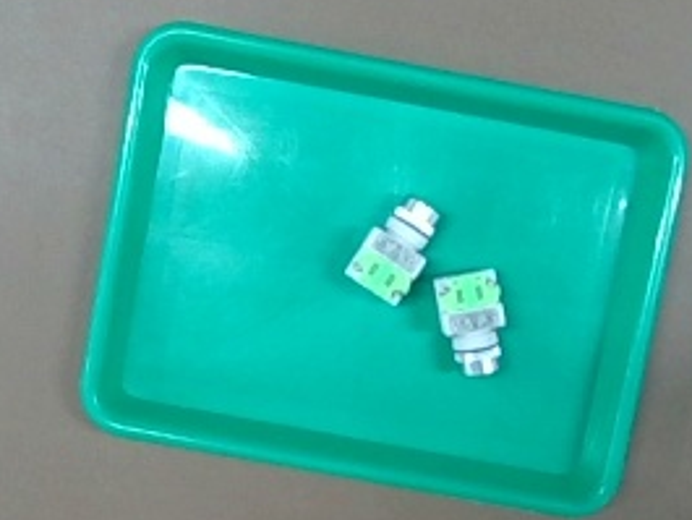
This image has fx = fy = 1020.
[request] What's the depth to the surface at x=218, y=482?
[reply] That's 642 millimeters.
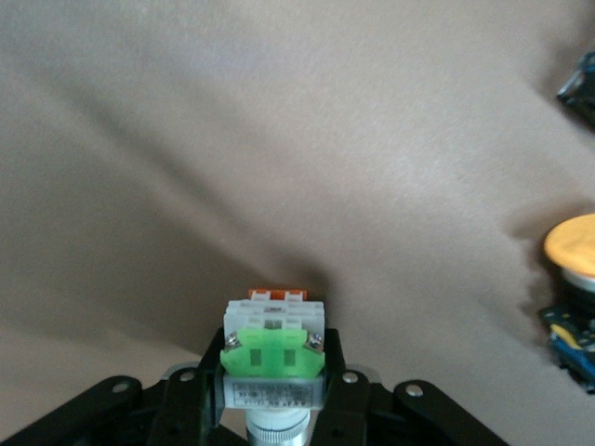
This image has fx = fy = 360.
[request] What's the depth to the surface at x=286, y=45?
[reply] That's 122 millimeters.
